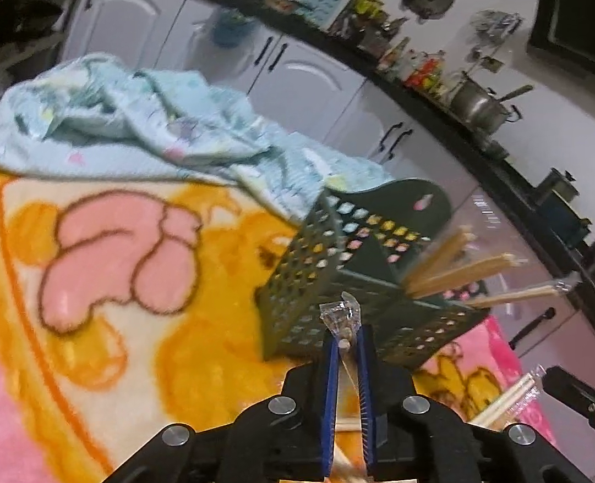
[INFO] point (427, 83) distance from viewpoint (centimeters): 147.1
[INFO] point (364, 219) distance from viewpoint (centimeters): 27.1
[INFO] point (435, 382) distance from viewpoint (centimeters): 32.7
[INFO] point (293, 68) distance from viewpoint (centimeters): 124.6
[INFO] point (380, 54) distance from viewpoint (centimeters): 160.3
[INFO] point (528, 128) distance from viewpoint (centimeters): 115.2
